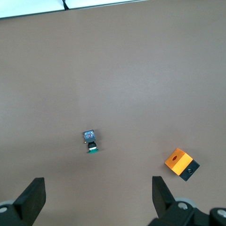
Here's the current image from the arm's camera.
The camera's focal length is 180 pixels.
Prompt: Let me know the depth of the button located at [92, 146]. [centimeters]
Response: 62.2 centimeters

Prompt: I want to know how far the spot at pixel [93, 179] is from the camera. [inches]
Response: 25.8 inches

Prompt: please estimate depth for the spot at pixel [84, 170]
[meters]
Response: 0.653 meters

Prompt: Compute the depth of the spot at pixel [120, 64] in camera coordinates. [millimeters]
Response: 639 millimeters

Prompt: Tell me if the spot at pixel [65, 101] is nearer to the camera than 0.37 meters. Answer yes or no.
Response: no

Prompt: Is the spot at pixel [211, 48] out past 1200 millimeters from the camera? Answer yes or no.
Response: no

